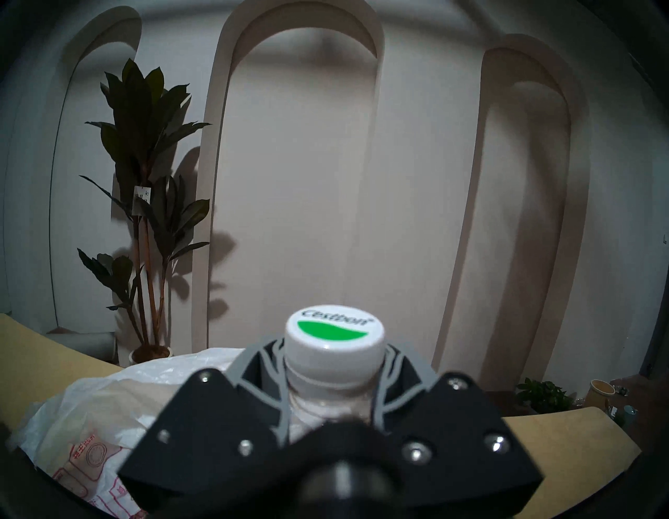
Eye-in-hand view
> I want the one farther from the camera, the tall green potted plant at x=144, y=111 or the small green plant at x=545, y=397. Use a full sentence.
Of the tall green potted plant at x=144, y=111 and the small green plant at x=545, y=397, the one sitting further away is the small green plant.
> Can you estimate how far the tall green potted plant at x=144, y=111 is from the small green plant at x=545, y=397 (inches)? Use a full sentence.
From the small green plant at x=545, y=397 to the tall green potted plant at x=144, y=111 it is 91.9 inches.
